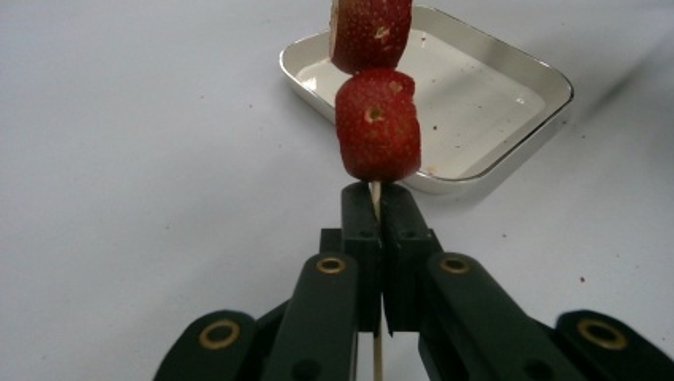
From the camera's point of view, which is nearer: the thin wooden skewer at 375,192 or the spot at pixel 107,319? Going with the thin wooden skewer at 375,192.
What is the depth value of the spot at pixel 30,334? That's 5.0 in.
Can you tell if the spot at pixel 582,86 is closer to the camera than the spot at pixel 23,278? No
camera to the spot at pixel 328,180 distance pls The camera is 7.1 in from the spot at pixel 328,180.
